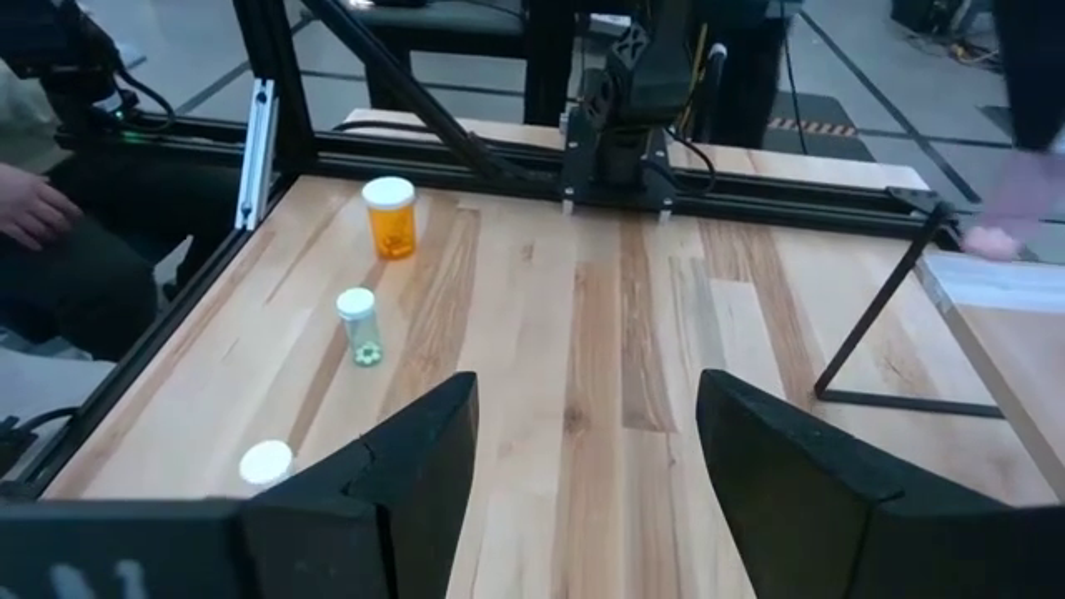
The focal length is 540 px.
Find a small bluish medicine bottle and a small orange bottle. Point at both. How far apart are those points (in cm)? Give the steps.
Small bluish medicine bottle: pixel (356, 310), depth: about 38.3 cm
Small orange bottle: pixel (390, 193), depth: about 48.5 cm
Gap in the image plane: about 10.3 cm
Depth gap = 48.5 - 38.3 = 10.2 cm
Straight-line distance = sqrt(gap in the image plane^2 + depth gap^2) = sqrt(10.3^2 + 10.2^2) = 14.5 cm
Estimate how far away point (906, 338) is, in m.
0.488
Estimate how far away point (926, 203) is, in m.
0.614
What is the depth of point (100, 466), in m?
0.346
